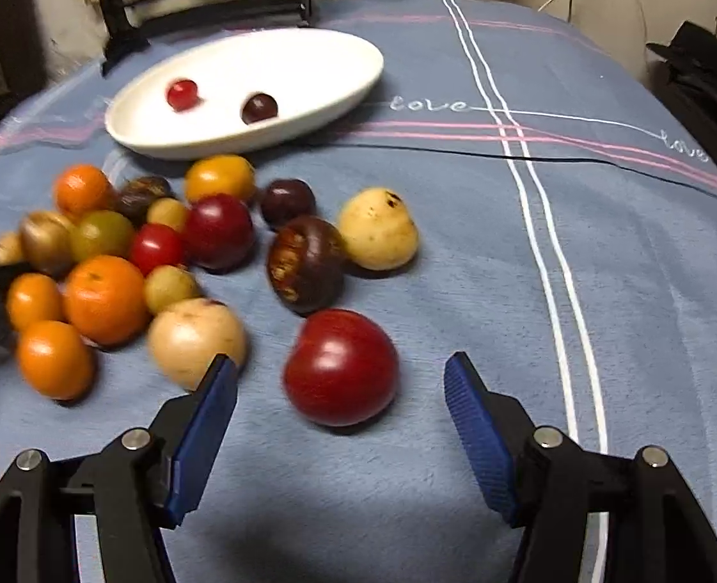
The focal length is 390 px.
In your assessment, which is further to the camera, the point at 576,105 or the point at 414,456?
the point at 576,105

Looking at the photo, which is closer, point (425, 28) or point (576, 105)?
point (576, 105)

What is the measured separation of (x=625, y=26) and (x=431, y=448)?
1.38 meters

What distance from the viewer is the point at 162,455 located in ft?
0.23

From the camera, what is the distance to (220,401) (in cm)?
10.0

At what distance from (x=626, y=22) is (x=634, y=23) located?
35 mm

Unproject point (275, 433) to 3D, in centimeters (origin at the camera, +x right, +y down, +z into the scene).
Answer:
(-3.1, 5.5, 14.3)

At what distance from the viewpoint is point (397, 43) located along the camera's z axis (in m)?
0.40

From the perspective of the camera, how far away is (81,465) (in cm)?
6.7

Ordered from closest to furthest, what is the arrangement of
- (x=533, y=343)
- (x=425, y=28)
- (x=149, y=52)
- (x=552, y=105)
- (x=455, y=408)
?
(x=455, y=408) → (x=533, y=343) → (x=552, y=105) → (x=425, y=28) → (x=149, y=52)

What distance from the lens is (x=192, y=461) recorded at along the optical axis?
76 mm

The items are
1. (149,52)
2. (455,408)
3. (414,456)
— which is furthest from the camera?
(149,52)

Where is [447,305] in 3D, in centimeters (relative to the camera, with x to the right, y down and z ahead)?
(4.1, 0.7, 17.8)

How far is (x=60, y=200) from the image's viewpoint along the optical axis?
0.20m

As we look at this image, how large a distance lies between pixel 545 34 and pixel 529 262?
439 mm

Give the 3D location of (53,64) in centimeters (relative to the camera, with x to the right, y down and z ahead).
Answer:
(-128.1, -92.3, 106.6)

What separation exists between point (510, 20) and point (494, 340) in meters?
0.54

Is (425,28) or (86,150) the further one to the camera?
(425,28)

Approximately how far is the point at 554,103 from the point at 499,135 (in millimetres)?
93

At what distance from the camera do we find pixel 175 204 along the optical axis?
20.4cm

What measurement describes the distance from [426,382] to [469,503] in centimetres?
5.2

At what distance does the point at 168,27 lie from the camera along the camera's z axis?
0.48 metres

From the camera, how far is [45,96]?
1.371 ft
